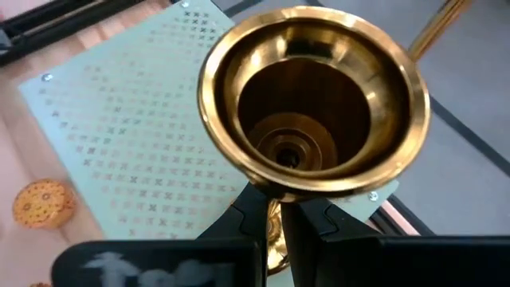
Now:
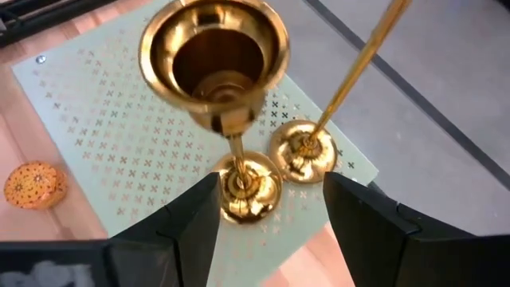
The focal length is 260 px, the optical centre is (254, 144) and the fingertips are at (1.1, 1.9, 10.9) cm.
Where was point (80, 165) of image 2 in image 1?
[89, 184]
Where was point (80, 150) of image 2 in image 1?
[89, 169]
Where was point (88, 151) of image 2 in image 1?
[96, 170]
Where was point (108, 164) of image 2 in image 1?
[118, 184]
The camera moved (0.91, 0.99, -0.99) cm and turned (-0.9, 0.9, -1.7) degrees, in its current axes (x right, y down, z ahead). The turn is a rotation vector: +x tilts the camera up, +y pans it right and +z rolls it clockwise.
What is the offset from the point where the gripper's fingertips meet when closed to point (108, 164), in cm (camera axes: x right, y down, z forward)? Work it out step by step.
In image 1: (118, 184)
Lens distortion: small
With the camera's turn undone = (118, 184) rotated by (0.9, -0.9, 1.7) degrees = (112, 176)
Shift in y = 176 − 164 = 12 px
Pixels from centre = 176 − 144 = 32 px
Depth = (focal length × move down − pixels from centre × move ahead) / shift = (260 × 0.99 − 32 × (-0.99)) / 12 = (257.4 − (-31.68)) / 12 = 289.08 / 12 = 24.1 cm
Right of the camera = (x − centre x) × depth / focal length = (108 − 254) × 24.1 / 260 = -13.5 cm
Down from the camera = (y − centre y) × depth / focal length = (164 − 144) × 24.1 / 260 = 1.9 cm
From the fingertips = (right, down, depth) − fingertips = (-13.5, 1.9, 24.1) − (1.1, 1.9, 10.9) = (-14.6, 0.0, 13.2) cm
Between the fingers? no
